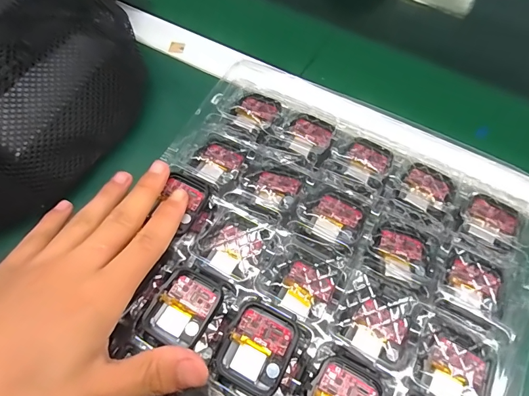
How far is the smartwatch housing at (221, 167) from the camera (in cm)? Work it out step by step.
Opposite edges: (236, 144), (205, 181)
True size ≈ 3.7 cm
Size in pixels = √((236 - 205)² + (181 - 144)²) = 48 px
Focal length ≈ 380 px
Depth = focal length × true size / size in pixels = 380 × 3.7 / 48 = 29.3 cm
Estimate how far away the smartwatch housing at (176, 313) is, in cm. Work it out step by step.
Opposite edges: (201, 276), (161, 343)
True size ≈ 4.6 cm
Size in pixels = √((201 - 161)² + (343 - 276)²) = 78 px
Depth = focal length × true size / size in pixels = 380 × 4.6 / 78 = 22.4 cm
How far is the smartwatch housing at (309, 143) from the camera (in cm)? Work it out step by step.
Opposite edges: (331, 125), (308, 163)
True size ≈ 3.6 cm
Size in pixels = √((331 - 308)² + (163 - 125)²) = 44 px
Depth = focal length × true size / size in pixels = 380 × 3.6 / 44 = 31.1 cm
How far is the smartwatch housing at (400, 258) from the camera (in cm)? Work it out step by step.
Opposite edges: (372, 248), (427, 248)
True size ≈ 3.6 cm
Size in pixels = 427 - 372 = 55 px
Depth = focal length × true size / size in pixels = 380 × 3.6 / 55 = 24.9 cm
